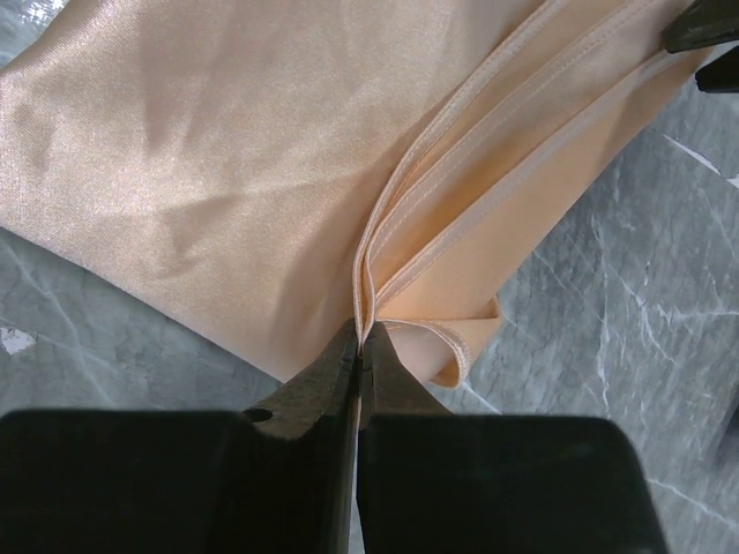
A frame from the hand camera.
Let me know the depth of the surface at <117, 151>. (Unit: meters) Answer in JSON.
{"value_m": 0.141}
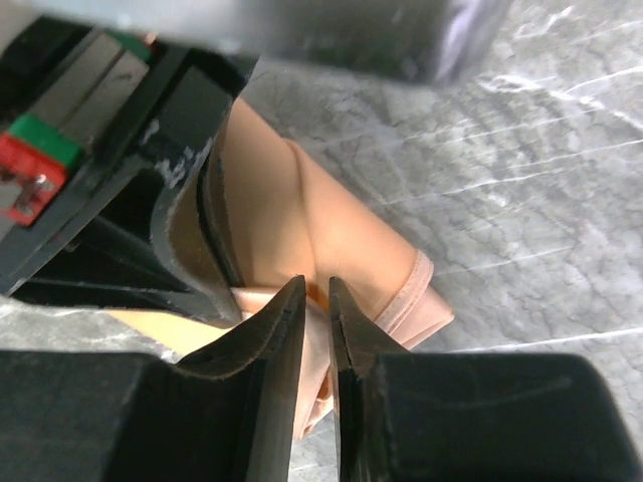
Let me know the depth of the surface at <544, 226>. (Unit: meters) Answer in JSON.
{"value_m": 0.157}
